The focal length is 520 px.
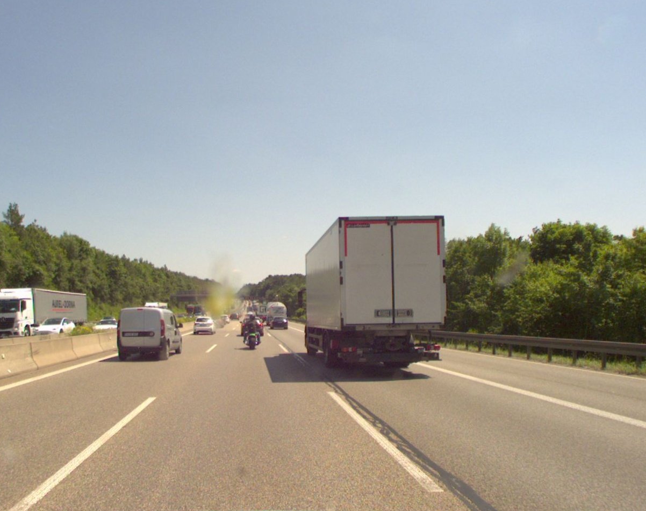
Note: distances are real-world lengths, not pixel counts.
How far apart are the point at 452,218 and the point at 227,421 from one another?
787cm

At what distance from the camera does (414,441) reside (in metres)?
6.32

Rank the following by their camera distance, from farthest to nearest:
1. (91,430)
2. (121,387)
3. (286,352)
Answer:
(286,352) → (121,387) → (91,430)

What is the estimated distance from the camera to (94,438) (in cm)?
600

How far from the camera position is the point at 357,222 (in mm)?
12714

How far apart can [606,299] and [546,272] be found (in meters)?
7.85

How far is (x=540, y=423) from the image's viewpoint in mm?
7493

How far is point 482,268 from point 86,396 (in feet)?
109

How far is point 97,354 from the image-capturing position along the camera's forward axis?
1963cm

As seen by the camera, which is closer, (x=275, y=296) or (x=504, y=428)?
(x=504, y=428)

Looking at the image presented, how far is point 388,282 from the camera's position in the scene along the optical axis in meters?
12.7

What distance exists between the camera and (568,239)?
42.6 meters

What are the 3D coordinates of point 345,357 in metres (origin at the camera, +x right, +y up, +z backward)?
(0.48, -2.49, -12.85)

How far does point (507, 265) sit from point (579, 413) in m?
28.3

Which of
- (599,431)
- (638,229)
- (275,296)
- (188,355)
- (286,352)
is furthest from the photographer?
(275,296)

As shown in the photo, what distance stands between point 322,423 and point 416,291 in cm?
614

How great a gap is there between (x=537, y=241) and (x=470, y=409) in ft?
128

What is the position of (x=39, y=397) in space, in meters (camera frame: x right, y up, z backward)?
(-5.52, -2.69, -9.21)

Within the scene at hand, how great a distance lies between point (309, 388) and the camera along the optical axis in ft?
35.5

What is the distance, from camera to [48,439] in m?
5.93

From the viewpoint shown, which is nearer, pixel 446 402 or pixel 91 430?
pixel 91 430

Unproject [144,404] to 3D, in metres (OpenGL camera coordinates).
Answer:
(-3.14, -2.55, -8.55)

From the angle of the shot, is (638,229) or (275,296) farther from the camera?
(275,296)
